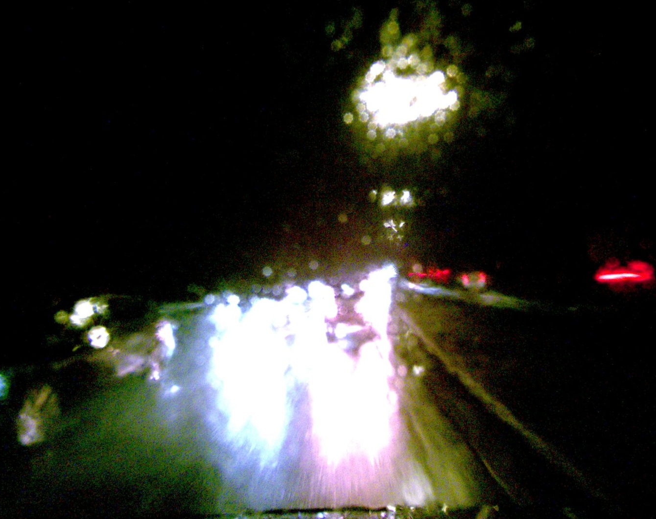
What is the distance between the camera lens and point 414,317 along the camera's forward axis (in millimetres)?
15172

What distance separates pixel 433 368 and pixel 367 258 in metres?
5.79

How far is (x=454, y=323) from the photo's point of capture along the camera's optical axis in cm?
1222

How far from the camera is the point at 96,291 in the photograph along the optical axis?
2503 cm

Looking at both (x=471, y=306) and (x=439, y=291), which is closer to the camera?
(x=471, y=306)

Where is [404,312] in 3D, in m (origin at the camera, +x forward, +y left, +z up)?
(17.52, -3.08, -2.10)

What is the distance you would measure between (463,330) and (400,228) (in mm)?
41823

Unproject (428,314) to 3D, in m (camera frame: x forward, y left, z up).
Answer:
(15.22, -3.52, -1.90)

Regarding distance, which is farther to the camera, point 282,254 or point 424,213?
point 282,254

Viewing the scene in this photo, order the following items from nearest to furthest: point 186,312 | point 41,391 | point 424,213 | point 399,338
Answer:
point 41,391 < point 399,338 < point 424,213 < point 186,312

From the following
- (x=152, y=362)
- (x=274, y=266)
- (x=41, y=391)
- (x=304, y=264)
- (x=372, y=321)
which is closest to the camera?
(x=41, y=391)

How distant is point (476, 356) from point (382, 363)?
5.69 ft

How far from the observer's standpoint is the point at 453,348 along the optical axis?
8.88m

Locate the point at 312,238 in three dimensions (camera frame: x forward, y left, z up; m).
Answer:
(73.87, 2.51, 3.47)

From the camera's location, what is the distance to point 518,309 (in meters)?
9.89

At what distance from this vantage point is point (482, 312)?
11.9m

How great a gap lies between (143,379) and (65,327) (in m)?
1.62

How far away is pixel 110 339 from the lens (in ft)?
20.5

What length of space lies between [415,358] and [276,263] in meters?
54.8

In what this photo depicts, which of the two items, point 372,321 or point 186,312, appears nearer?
point 372,321

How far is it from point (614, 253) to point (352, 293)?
22.1 meters

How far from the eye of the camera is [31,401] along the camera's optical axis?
440 cm

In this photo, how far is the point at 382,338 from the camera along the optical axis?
1159cm
